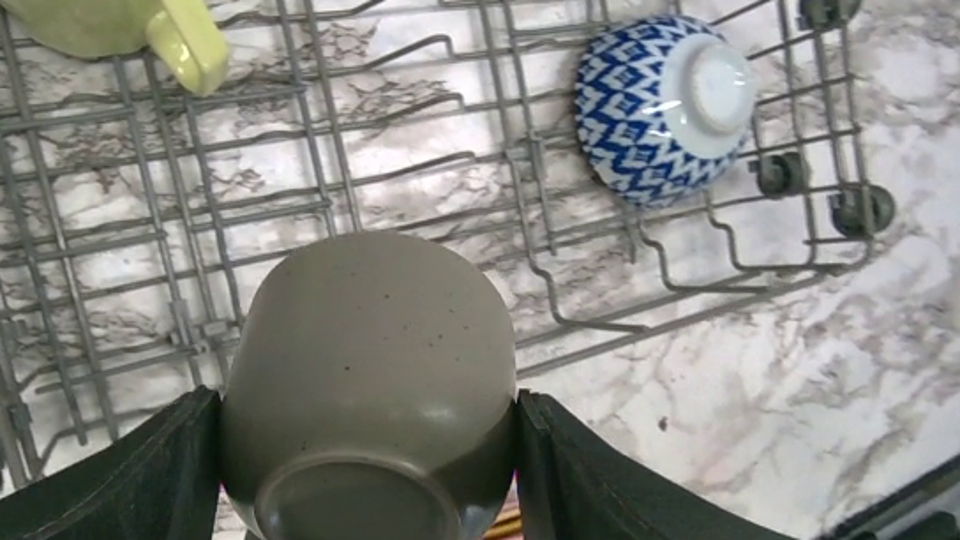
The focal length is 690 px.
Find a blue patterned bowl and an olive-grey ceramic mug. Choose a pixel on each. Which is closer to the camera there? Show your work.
Blue patterned bowl: at (664, 92), depth ≈ 37.5 cm
Olive-grey ceramic mug: at (366, 433), depth ≈ 11.6 cm
Compare the depths: 11.6 < 37.5
Closer to the camera: olive-grey ceramic mug
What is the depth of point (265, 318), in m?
0.138
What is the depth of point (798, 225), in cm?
50.8
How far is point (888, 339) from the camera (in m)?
0.557
